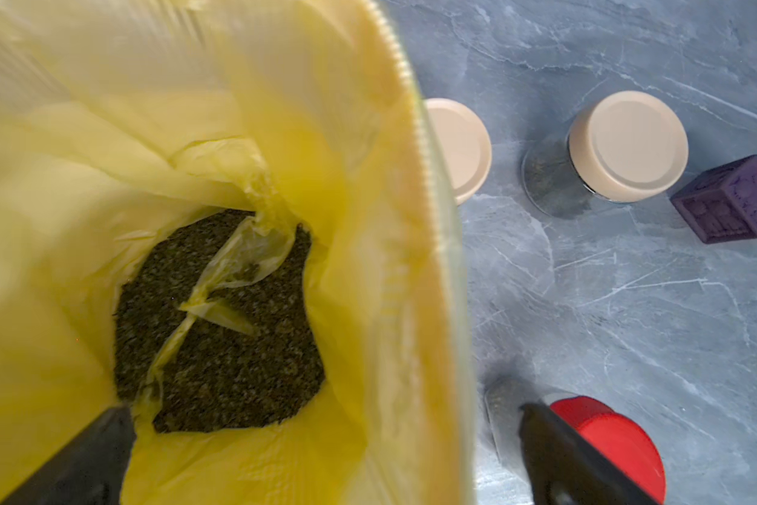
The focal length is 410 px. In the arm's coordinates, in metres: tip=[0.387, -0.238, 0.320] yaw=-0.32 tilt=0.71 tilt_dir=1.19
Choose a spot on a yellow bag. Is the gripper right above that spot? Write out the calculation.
Yellow bag: pixel (45, 79)
Going straight down, the gripper lands at: (315, 338)
Gap right in the picture ≈ -0.122 m
Gap up in the picture ≈ 0.119 m
Picture right, in the arm's axes = (cos(yaw), sin(yaw)) = (cos(-0.32), sin(-0.32)) = (0.949, -0.315)
Picture up, in the arm's axes = (-sin(yaw), cos(yaw)) = (0.315, 0.949)
Move = gap right · picture right + gap up · picture up = -0.122 · (0.949, -0.315) + 0.119 · (0.315, 0.949) = (-0.078, 0.151) m
New position = tip + move = (0.387, -0.238) + (-0.078, 0.151) = (0.309, -0.087) m
Length of the move = √((-0.078)² + 0.151²) = 0.170 m
Lined up (within 0.02 m)? 0.170 ≥ 0.02, so no
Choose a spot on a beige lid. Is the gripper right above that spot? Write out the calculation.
Beige lid: pixel (629, 140)
Going straight down, the gripper lands at: (315, 338)
Gap right in the picture ≈ 0.248 m
Gap up in the picture ≈ 0.143 m
Picture right, in the arm's axes = (cos(yaw), sin(yaw)) = (cos(-0.32), sin(-0.32)) = (0.949, -0.315)
Picture up, in the arm's axes = (-sin(yaw), cos(yaw)) = (0.315, 0.949)
Move = gap right · picture right + gap up · picture up = 0.248 · (0.949, -0.315) + 0.143 · (0.315, 0.949) = (0.280, 0.058) m
New position = tip + move = (0.387, -0.238) + (0.280, 0.058) = (0.667, -0.180) m
Length of the move = √(0.280² + 0.058²) = 0.286 m
Lined up (within 0.02 m)? 0.286 ≥ 0.02, so no
